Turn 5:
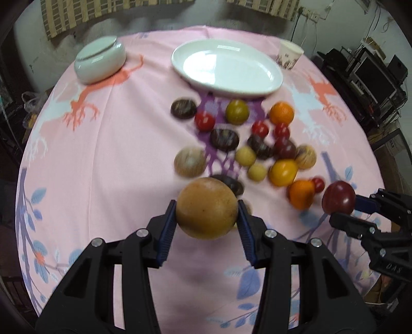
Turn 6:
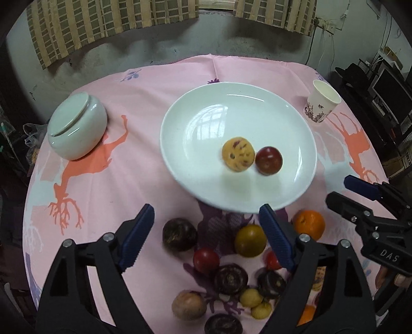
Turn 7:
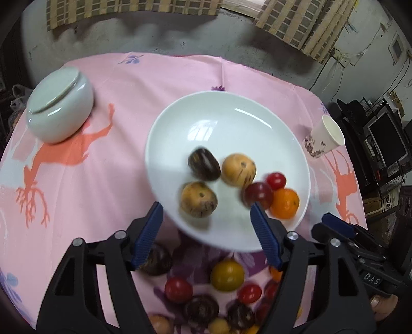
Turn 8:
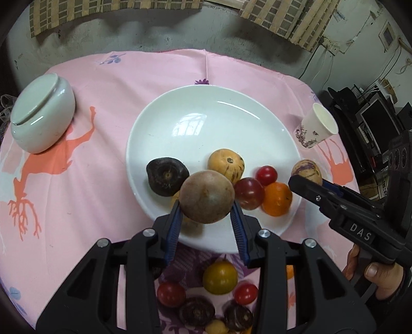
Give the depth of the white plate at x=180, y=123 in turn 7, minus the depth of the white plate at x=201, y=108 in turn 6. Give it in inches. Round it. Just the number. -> -2
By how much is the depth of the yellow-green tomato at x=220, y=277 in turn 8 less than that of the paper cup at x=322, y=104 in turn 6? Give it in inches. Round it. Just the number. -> 4
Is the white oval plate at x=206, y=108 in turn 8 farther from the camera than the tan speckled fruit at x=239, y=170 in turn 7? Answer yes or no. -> Yes.
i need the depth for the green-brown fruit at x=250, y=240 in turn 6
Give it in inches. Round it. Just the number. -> 6
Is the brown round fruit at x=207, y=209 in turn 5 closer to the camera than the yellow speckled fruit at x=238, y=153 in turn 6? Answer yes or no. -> Yes.
